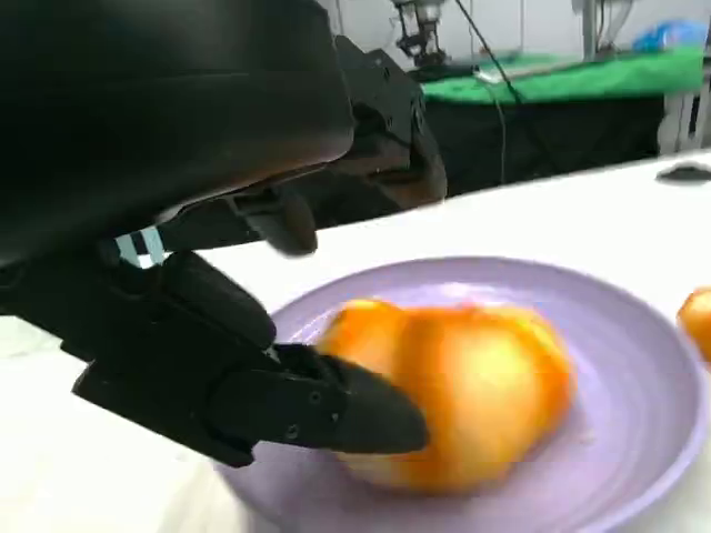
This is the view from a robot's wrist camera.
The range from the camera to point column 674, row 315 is 22.7 centimeters.
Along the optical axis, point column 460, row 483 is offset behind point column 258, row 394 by 4.0 centimeters.
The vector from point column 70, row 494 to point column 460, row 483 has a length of 16.4 centimeters.
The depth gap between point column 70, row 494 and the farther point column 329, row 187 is 54.9 centimeters.
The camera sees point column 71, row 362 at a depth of 29.1 centimeters.
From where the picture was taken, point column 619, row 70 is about 67.1 centimeters away.
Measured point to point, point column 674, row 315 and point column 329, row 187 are 57.5 centimeters apart.
